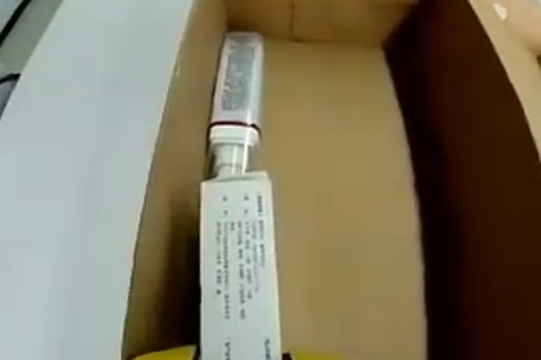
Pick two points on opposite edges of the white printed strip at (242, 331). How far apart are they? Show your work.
Physical size ≈ 2.5 cm
Edge pixels: (200, 333), (278, 331)
Apparent size = √((278 − 200)² + (333 − 331)²) = 78 px
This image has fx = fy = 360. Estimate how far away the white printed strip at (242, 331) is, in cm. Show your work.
Distance from the camera = focal length × physical size / apparent size = 360 × 2.5 / 78 = 11.5 cm
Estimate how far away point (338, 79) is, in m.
0.24
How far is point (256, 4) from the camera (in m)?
0.23
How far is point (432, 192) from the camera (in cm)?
19.9
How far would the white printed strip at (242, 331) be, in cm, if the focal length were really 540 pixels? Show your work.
Distance from the camera = focal length × physical size / apparent size = 540 × 2.5 / 78 = 17.3 cm
